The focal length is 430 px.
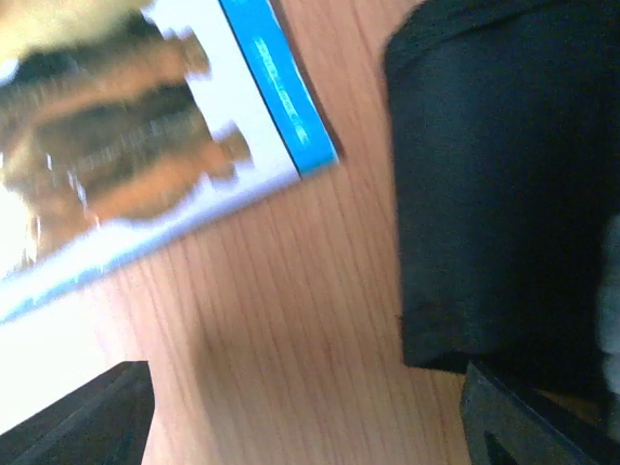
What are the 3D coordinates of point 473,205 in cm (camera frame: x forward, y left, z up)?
(9.5, -3.6, 0.6)

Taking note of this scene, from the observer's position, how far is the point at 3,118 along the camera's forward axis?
104 millimetres

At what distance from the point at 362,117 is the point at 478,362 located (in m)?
0.071

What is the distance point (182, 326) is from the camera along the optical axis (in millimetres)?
115

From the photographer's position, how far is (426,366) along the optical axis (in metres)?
0.103

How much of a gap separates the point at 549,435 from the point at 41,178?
0.404 feet

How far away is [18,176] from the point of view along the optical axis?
107 mm

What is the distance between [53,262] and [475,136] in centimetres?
10.9

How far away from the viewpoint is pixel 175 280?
0.115 m

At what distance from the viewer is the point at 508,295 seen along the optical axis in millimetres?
93

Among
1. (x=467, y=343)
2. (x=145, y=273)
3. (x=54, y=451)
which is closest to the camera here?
(x=54, y=451)

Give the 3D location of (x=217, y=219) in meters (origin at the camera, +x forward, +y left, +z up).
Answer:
(0.116, 0.025, 0.004)

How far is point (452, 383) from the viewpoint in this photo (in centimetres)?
12.7

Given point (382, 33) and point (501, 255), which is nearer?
point (501, 255)

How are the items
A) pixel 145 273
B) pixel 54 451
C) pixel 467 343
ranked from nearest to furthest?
pixel 54 451, pixel 467 343, pixel 145 273

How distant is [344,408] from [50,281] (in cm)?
8.7

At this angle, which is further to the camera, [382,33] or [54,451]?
[382,33]

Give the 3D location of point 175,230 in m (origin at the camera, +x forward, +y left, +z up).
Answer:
(0.113, 0.036, 0.001)

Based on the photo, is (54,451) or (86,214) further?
(86,214)

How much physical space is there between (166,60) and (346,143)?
0.053 meters

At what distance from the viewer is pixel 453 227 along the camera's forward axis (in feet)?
0.314

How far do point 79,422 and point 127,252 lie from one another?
5.4cm

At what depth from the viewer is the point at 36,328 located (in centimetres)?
11.0
